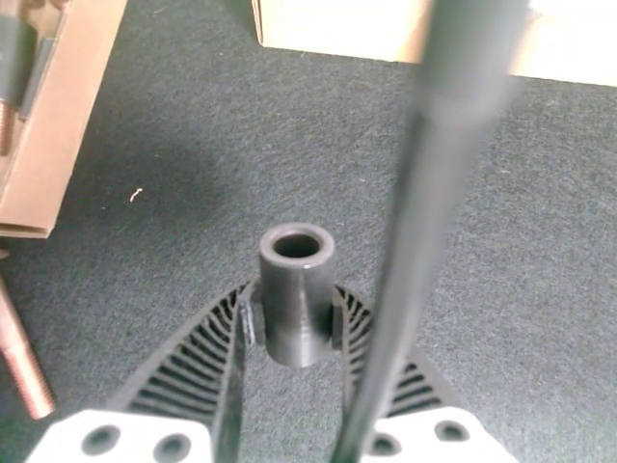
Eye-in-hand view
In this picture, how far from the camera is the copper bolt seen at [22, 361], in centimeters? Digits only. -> 17.6
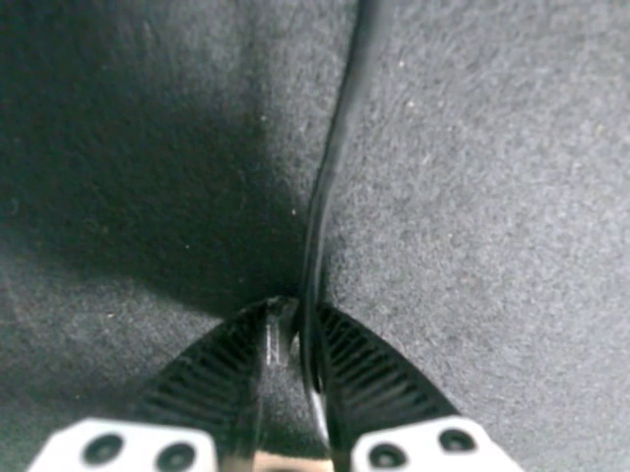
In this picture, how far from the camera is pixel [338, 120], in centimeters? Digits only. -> 10.4
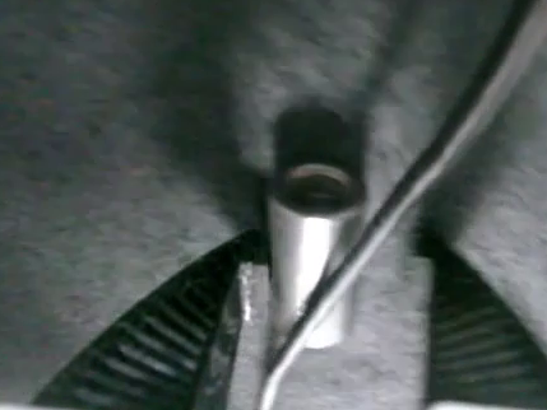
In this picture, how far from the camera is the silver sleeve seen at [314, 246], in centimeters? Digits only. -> 10.8
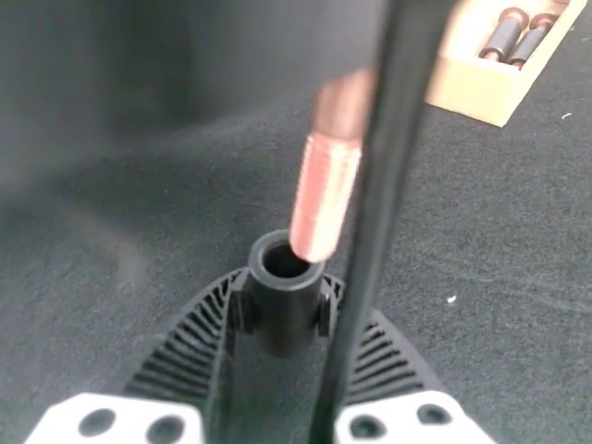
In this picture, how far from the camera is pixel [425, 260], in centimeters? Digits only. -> 20.6
